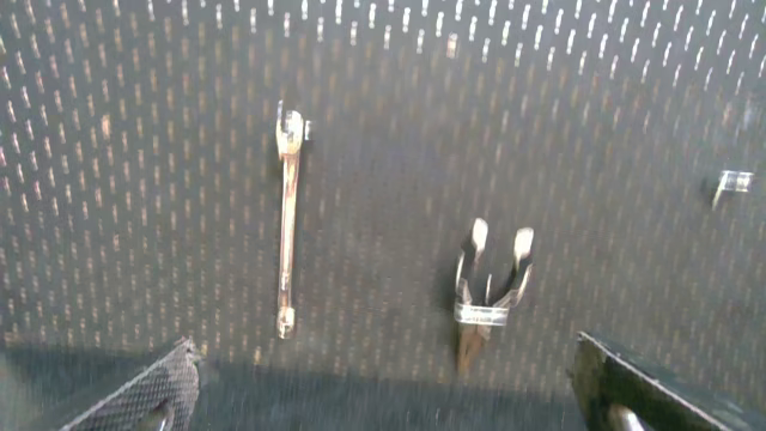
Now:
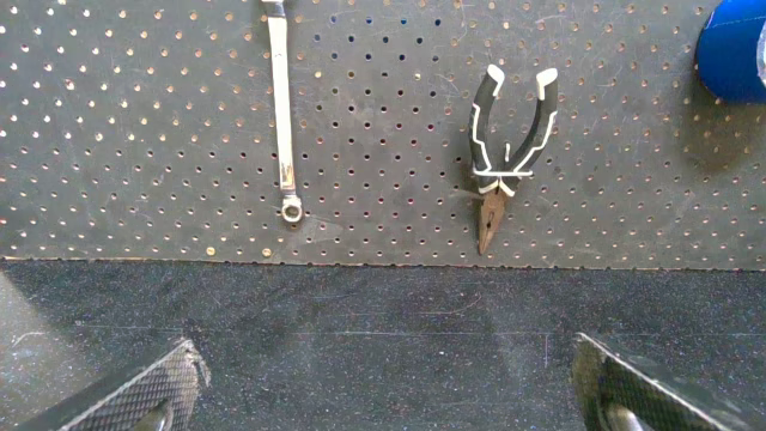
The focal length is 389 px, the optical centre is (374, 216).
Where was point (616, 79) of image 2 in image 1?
[587, 235]
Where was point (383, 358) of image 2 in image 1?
out of view
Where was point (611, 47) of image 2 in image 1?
[582, 209]
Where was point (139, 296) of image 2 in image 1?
hidden
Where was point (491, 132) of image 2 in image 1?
[474, 271]
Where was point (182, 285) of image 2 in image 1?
hidden
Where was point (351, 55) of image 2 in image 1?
[353, 195]
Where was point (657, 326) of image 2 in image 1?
out of view
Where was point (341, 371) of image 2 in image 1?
out of view
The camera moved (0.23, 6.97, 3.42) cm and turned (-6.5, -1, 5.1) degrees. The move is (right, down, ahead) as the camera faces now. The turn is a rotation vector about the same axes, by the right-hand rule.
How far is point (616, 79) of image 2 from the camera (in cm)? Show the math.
Match in image 1: (587, 235)
Lens distortion: small
Without the rotation = (587, 235) rotated by (6.5, 1, -5.1) degrees = (596, 171)
Shift in y = 171 - 79 = 92 px
Pixels from centre = 171 - 216 = -45 px
Depth = (focal length * move down - pixels from centre * move ahead) / shift = (389 * 6.97 - (-45) * 3.42) / 92 = (2711.33 - (-153.9)) / 92 = 2865.23 / 92 = 31.1 cm
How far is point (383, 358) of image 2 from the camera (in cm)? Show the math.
Match in image 1: out of view, so can't triangulate
Depth ≈ 28.4 cm
